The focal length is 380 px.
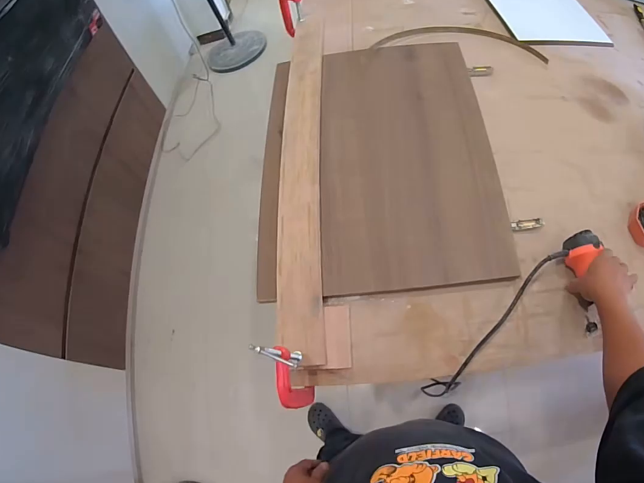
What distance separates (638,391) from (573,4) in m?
1.290

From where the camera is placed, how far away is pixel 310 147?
756 mm

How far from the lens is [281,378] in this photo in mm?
514

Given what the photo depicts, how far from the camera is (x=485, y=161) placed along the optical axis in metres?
0.684

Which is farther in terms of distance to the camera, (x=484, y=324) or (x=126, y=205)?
(x=126, y=205)

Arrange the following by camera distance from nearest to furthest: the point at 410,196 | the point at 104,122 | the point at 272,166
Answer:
the point at 410,196
the point at 272,166
the point at 104,122

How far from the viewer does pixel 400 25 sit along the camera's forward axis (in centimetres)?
90.9

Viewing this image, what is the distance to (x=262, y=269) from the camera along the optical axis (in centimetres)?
68.7

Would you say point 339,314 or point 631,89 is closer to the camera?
point 339,314

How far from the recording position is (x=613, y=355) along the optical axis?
0.354 m

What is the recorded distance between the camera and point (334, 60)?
0.860m

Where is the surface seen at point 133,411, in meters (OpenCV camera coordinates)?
(-0.944, 0.782, 1.502)

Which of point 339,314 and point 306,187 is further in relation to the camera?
point 306,187

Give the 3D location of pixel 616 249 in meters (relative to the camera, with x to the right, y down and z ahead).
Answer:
(0.587, 0.011, 0.581)

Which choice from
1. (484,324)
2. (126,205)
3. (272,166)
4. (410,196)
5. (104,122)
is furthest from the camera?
(126,205)

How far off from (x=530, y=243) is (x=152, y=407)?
5.406ft

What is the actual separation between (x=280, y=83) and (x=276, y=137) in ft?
0.583

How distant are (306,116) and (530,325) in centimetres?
62.4

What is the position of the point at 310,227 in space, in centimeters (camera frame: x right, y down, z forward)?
(-2.1, -2.6, 69.3)

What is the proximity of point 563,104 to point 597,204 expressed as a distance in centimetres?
28.5

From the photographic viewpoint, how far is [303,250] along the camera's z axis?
26.63 inches

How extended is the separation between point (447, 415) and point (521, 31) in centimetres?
129.1

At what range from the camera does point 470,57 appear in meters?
0.810
